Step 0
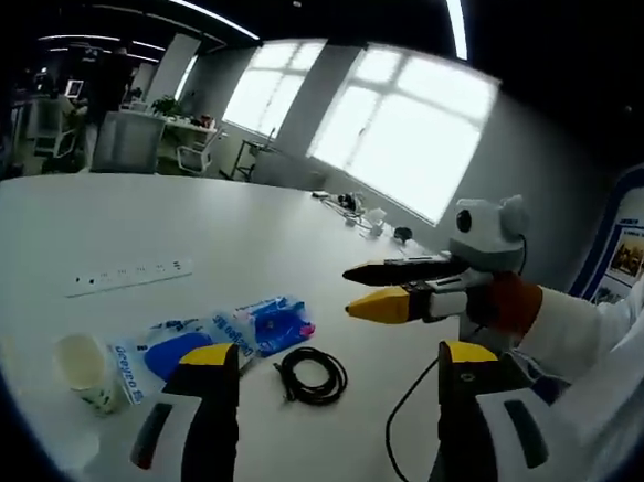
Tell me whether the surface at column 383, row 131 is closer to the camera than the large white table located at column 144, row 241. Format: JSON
{"value": false}
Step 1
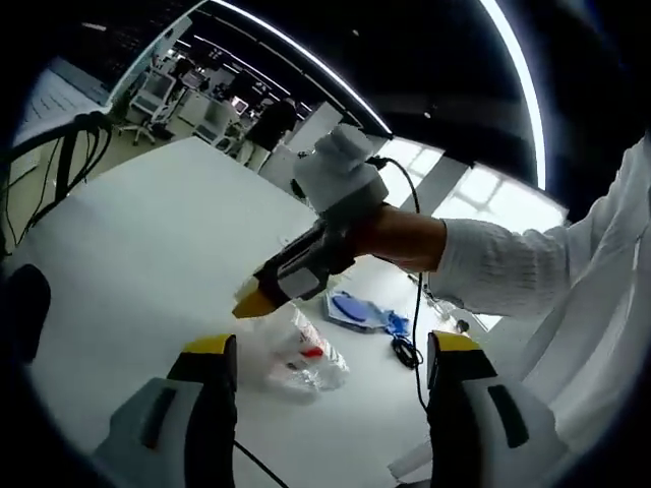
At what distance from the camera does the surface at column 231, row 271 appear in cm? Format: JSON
{"value_cm": 33}
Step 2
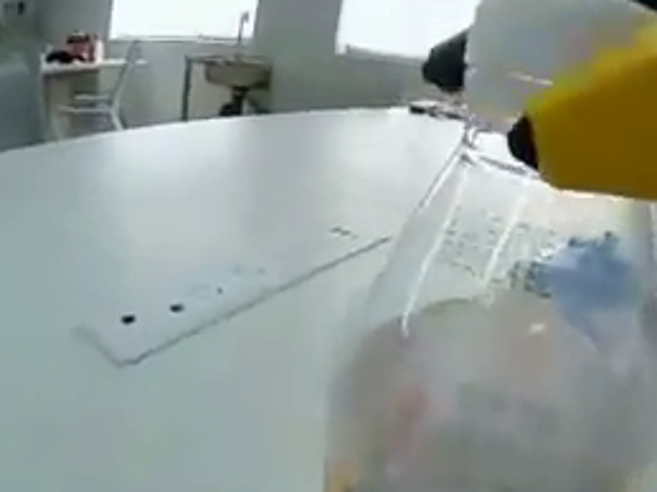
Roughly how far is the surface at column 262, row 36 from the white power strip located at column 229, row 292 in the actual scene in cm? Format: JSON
{"value_cm": 309}
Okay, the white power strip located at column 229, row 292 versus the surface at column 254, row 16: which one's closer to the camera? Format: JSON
{"value": "white power strip located at column 229, row 292"}
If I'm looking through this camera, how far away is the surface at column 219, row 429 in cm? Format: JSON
{"value_cm": 23}
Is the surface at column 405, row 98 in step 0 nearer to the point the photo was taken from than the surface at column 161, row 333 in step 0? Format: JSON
{"value": false}
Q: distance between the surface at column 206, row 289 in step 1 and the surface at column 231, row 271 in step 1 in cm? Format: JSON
{"value_cm": 7}
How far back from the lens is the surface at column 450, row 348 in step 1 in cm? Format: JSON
{"value_cm": 9}
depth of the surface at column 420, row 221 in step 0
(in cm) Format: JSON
{"value_cm": 212}
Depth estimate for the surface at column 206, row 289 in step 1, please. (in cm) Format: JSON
{"value_cm": 25}
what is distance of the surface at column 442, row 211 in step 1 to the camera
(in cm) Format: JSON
{"value_cm": 289}
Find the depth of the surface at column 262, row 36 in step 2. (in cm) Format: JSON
{"value_cm": 313}
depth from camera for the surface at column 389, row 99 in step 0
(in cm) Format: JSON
{"value_cm": 217}
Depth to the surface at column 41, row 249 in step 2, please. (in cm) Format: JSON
{"value_cm": 40}
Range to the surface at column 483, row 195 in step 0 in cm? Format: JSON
{"value_cm": 174}
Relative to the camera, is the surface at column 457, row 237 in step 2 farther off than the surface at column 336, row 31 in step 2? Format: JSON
{"value": false}
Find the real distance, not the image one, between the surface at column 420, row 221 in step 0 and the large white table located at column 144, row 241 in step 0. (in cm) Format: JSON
{"value_cm": 219}
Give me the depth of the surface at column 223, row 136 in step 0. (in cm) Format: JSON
{"value_cm": 285}
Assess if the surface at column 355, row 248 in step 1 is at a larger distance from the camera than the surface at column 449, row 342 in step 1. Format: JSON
{"value": true}
